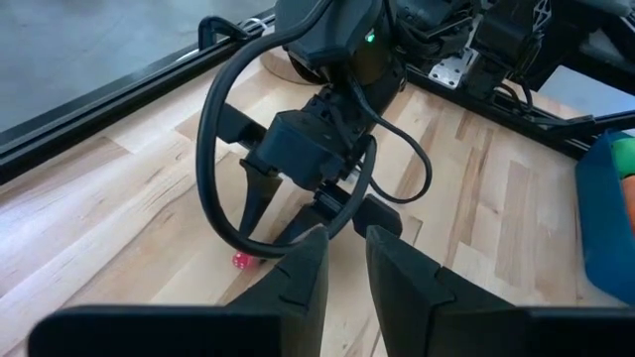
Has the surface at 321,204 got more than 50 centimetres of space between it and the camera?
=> No.
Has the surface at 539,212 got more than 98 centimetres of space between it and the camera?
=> No.
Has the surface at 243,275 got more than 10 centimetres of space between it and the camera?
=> Yes.
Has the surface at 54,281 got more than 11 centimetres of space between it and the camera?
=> Yes.
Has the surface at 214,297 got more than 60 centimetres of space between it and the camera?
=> No.
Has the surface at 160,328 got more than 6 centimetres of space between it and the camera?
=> No.
